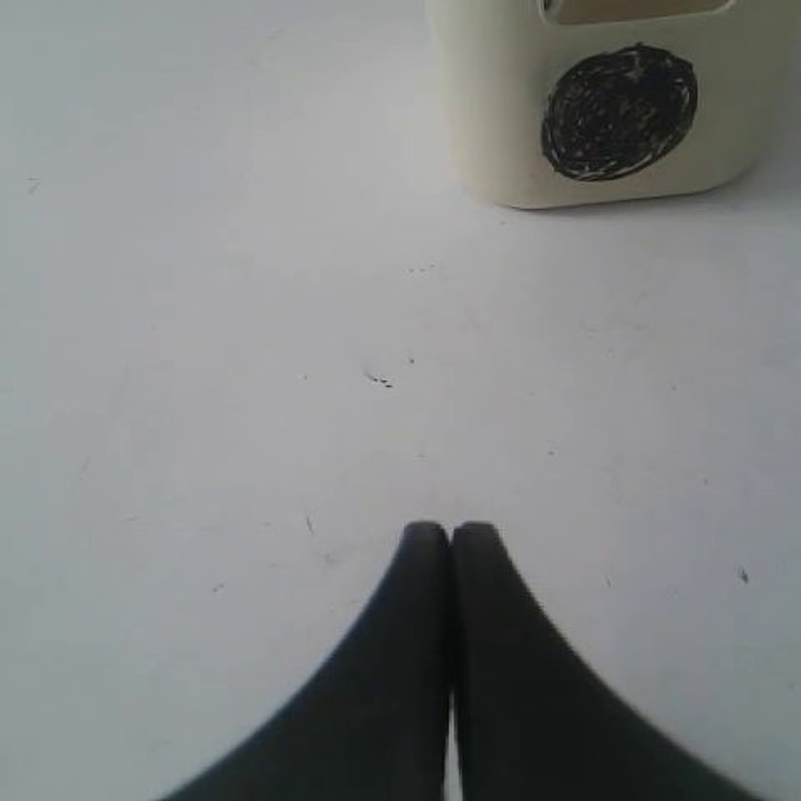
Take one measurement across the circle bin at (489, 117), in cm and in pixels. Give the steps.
Actual span ≈ 14.8 cm
Opposite edges: (444, 105), (775, 105)
Span in the image = 775 - 444 = 331 px
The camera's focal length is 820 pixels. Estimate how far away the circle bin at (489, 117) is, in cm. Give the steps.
Distance from the camera = focal length * actual span / span in the image = 820 * 14.8 / 331 = 36.7 cm
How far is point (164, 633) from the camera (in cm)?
24.8
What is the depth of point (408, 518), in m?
0.27
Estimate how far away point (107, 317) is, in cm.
36.2
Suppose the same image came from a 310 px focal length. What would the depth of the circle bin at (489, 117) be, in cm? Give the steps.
Distance from the camera = focal length * actual span / span in the image = 310 * 14.8 / 331 = 13.9 cm
